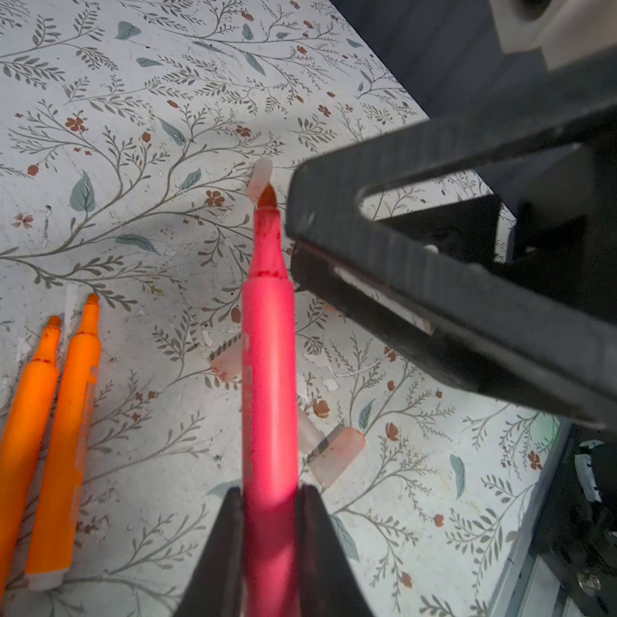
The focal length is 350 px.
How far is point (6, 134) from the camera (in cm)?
22.0
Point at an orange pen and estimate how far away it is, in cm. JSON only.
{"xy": [51, 547], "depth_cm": 13.6}
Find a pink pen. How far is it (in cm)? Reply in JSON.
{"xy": [271, 457], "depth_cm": 7.7}
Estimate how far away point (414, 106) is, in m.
0.502
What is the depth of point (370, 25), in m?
0.584
